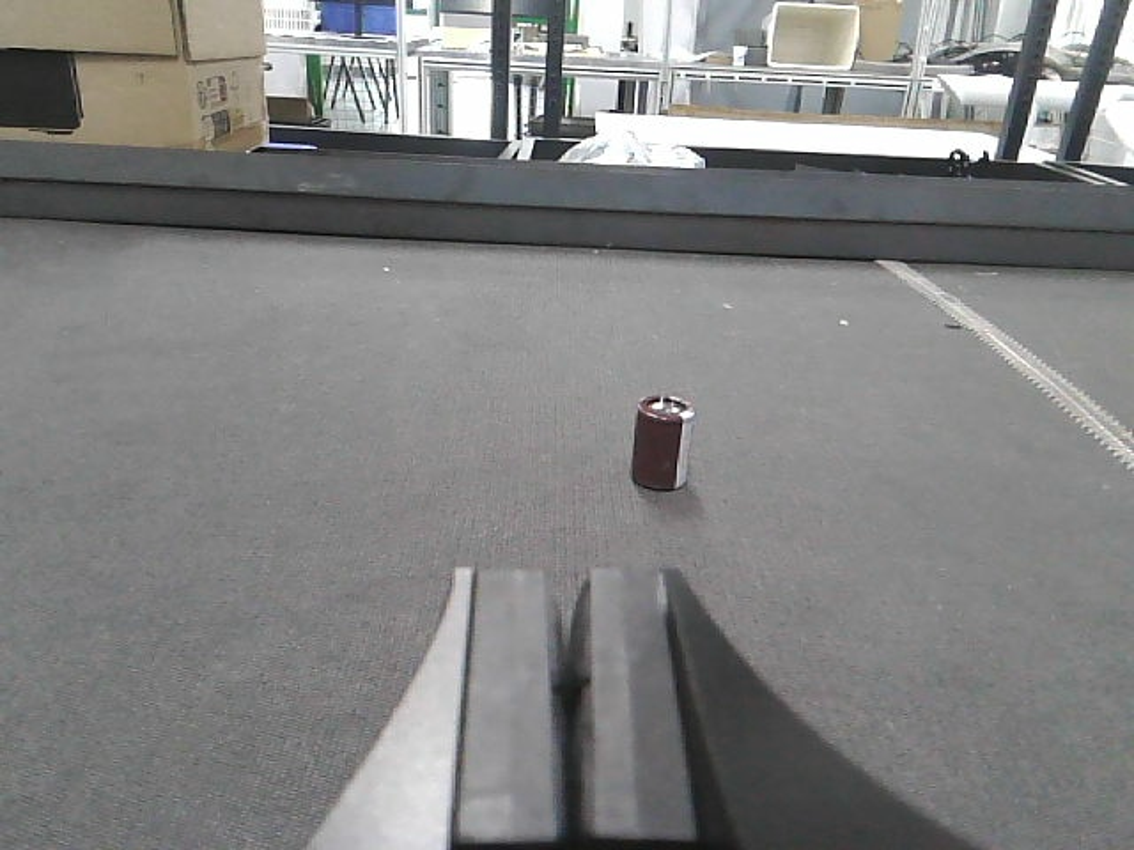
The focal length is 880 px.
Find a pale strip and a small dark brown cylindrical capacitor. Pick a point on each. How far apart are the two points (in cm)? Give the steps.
Pale strip: at (1019, 355), depth ≈ 67.0 cm
Small dark brown cylindrical capacitor: at (665, 445), depth ≈ 44.6 cm
Gap across the image ≈ 29.6 cm
Depth gap = 67.0 - 44.6 = 22.4 cm
Total distance = sqrt(gap across the image^2 + depth gap^2) = sqrt(29.6^2 + 22.4^2) = 37.1 cm
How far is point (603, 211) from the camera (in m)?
0.889
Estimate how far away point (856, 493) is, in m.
0.467
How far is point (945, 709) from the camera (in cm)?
32.6
